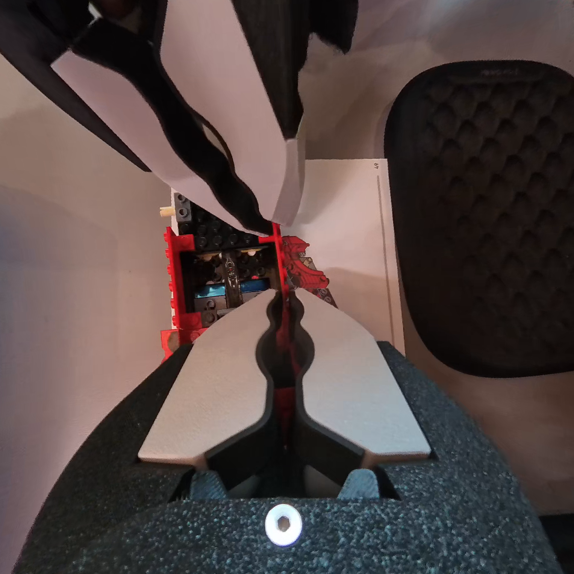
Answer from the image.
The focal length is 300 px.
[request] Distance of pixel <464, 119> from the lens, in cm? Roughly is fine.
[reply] 18 centimetres
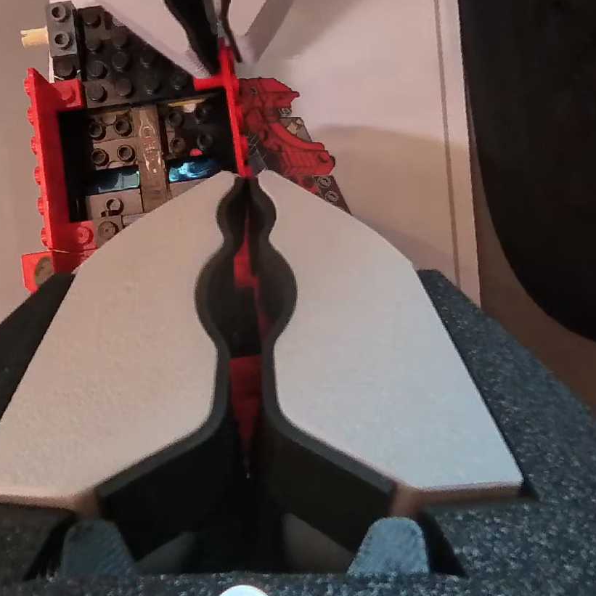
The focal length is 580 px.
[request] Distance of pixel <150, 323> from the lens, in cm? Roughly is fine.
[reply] 9 centimetres
